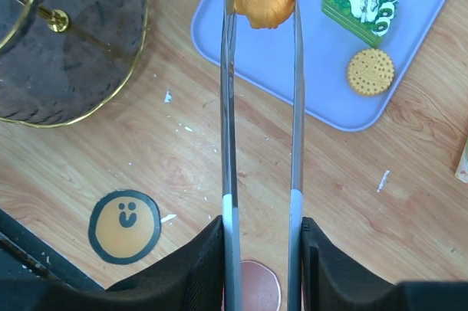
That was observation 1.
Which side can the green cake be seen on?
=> Right
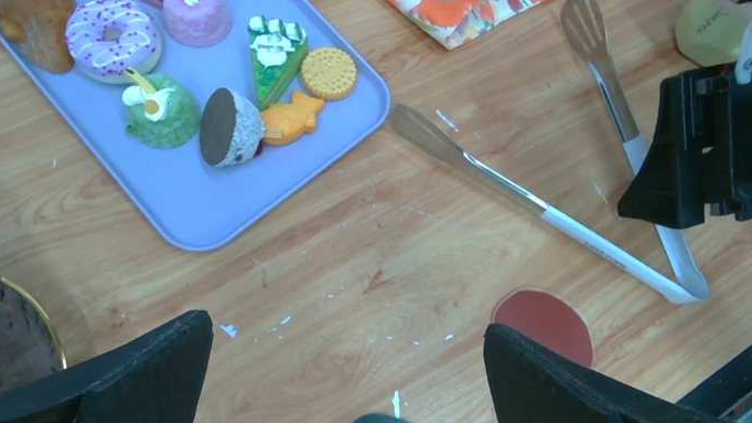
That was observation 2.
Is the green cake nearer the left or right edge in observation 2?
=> Left
